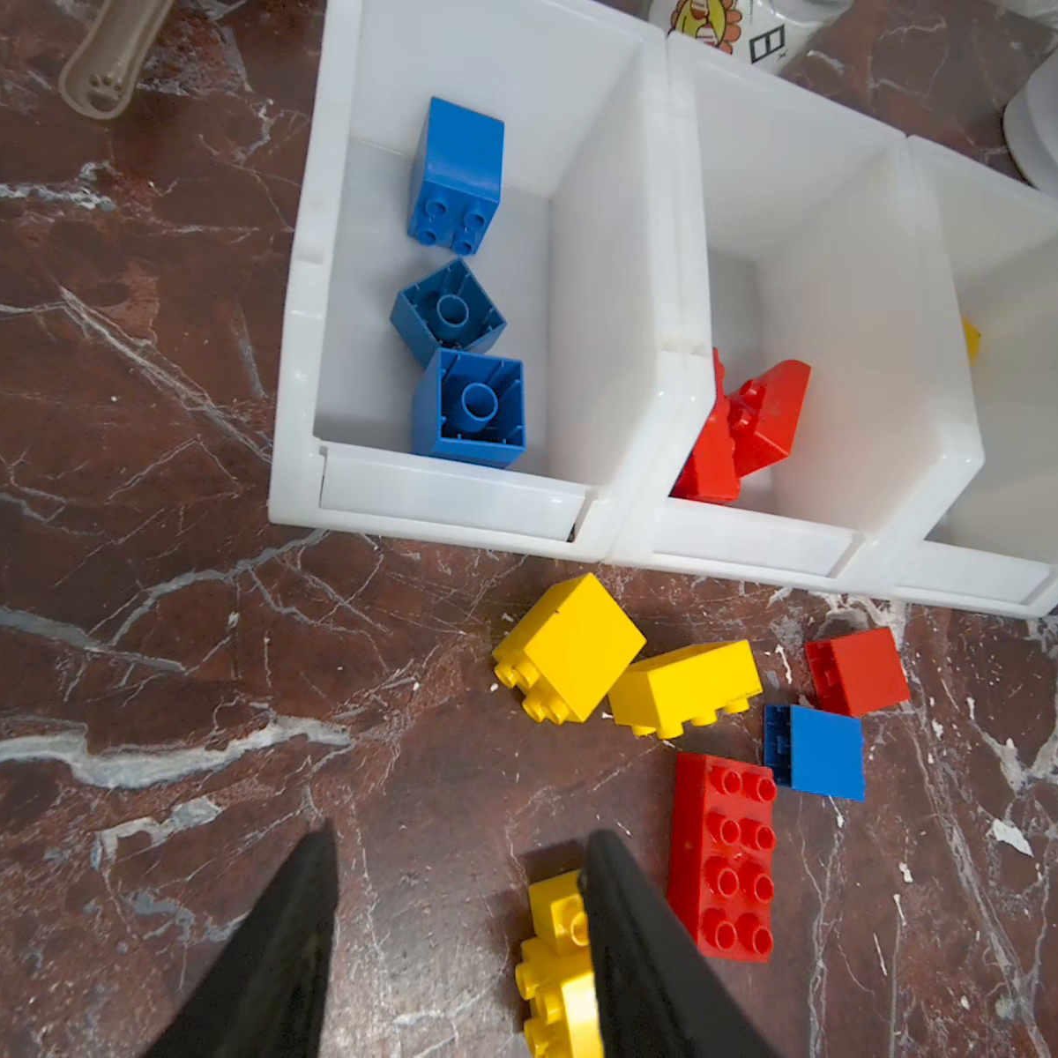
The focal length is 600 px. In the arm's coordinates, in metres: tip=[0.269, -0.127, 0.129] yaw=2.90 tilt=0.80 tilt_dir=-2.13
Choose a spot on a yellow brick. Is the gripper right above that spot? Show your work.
Yellow brick: pixel (557, 971)
Going straight down, the gripper lands at: (345, 783)
Gap right in the picture ≈ 0.067 m
Gap up in the picture ≈ -0.053 m
Picture right, in the arm's axes = (cos(yaw), sin(yaw)) = (cos(2.90), sin(2.90)) = (-0.971, 0.239)
Picture up, in the arm's axes = (-sin(yaw), cos(yaw)) = (-0.239, -0.971)
Move = gap right × picture right + gap up × picture up = 0.067 × (-0.971, 0.239) + (-0.053) × (-0.239, -0.971) = (-0.052, 0.067) m
Goal = tip + move = (0.269, -0.127) + (-0.052, 0.067) = (0.217, -0.060) m
Length of the move = √((-0.052)² + 0.067²) = 0.085 m
Lined up (within 0.02 m)? 0.085 ≥ 0.02, so no
